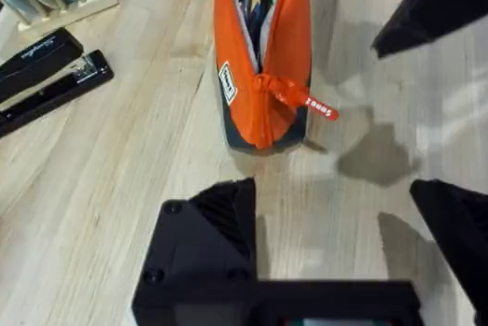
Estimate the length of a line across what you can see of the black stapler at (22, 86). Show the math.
True span ≈ 6.3 cm
Endpoints: (9, 60), (38, 115)
Span in the image = √((38 - 9)² + (115 - 60)²) = 62 px
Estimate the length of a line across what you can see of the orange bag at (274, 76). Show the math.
True span ≈ 11.7 cm
Endpoints: (266, 14), (284, 145)
Span in the image = √((284 - 266)² + (145 - 14)²) = 132 px
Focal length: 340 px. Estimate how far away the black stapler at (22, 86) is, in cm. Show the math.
Distance = focal length × true span / span in the image = 340 × 6.3 / 62 = 34.5 cm
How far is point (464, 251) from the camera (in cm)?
12.9
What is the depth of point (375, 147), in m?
0.319
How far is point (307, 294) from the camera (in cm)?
10.6
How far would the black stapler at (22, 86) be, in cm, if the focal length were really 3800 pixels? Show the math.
Distance = focal length × true span / span in the image = 3800 × 6.3 / 62 = 386.1 cm
